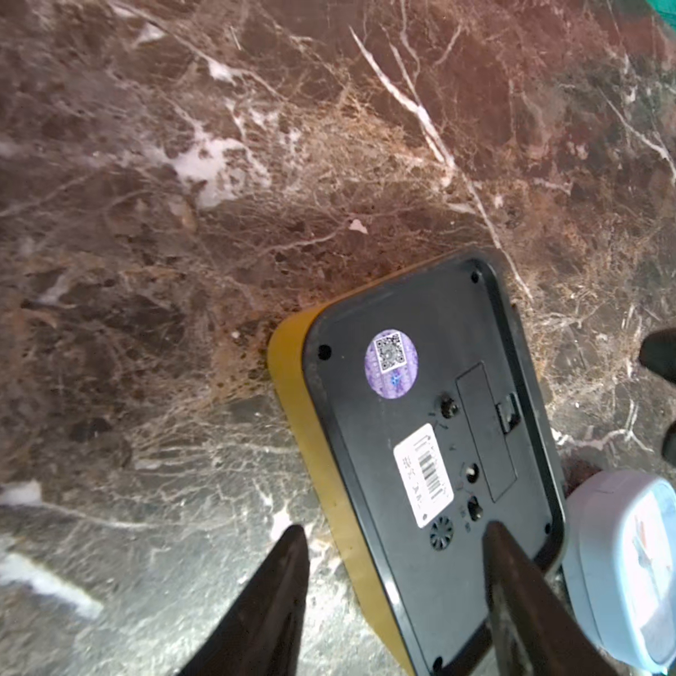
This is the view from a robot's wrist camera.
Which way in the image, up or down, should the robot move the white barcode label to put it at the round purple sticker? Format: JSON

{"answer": "up"}

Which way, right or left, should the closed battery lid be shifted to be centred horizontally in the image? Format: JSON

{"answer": "left"}

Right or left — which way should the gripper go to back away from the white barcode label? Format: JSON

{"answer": "left"}

